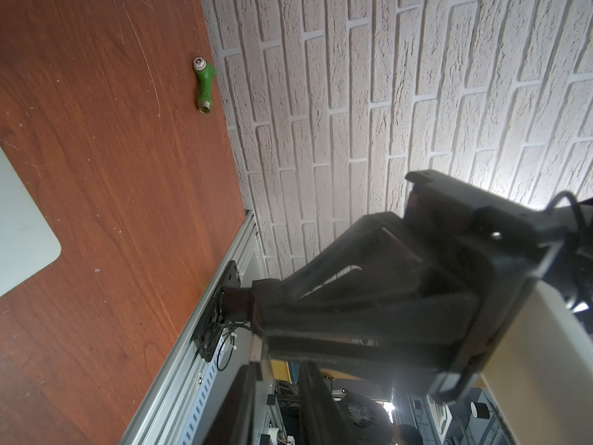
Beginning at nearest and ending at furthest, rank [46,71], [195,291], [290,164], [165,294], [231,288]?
[46,71], [165,294], [195,291], [231,288], [290,164]

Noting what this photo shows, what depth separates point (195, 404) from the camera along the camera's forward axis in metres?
0.374

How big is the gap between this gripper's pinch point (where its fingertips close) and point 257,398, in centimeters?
70.1

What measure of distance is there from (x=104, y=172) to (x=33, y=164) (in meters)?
0.066

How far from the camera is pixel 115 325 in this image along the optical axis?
25.0 centimetres

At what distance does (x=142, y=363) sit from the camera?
0.283 meters

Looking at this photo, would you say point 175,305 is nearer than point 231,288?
Yes

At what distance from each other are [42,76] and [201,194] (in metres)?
0.265

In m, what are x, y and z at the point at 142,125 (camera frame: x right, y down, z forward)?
(-0.198, -0.116, 0.311)

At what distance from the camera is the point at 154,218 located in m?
0.321

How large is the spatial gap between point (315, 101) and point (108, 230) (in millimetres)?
485

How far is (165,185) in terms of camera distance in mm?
350

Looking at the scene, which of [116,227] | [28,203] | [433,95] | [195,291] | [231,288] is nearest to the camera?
[28,203]

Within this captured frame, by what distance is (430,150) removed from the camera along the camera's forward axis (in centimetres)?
59.8

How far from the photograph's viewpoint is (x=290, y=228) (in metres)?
0.736

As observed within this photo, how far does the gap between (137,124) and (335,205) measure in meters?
0.494

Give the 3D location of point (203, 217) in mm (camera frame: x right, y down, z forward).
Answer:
(-173, -7, 450)

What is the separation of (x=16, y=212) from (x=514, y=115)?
78.1 centimetres

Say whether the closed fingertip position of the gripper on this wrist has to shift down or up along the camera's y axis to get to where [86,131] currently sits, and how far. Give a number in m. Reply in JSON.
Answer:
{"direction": "up", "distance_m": 0.136}

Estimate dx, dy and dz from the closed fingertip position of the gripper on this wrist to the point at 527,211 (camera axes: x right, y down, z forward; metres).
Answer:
(0.096, -0.057, 0.011)

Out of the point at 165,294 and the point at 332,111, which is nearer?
the point at 165,294

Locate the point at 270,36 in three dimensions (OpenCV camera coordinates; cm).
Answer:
(-5.6, -36.5, 53.2)

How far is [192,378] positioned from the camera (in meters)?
0.371

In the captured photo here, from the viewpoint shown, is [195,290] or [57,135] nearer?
[57,135]

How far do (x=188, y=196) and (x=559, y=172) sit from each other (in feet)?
2.552

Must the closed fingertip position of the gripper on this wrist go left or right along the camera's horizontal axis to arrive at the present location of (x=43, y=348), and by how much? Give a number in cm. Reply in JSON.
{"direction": "left", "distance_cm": 19.6}

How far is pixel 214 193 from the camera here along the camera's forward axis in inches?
19.84
